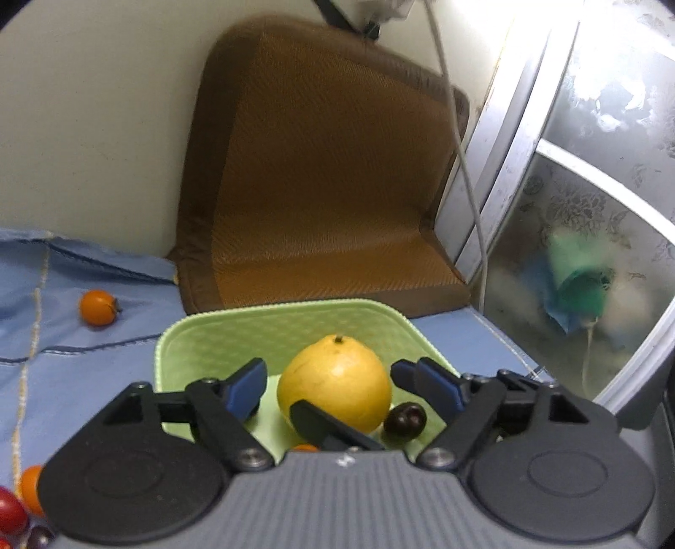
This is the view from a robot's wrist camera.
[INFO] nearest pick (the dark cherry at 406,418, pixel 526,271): The dark cherry at 406,418
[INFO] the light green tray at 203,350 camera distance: 18 cm
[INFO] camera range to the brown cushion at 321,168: 31 cm
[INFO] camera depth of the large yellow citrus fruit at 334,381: 15 cm
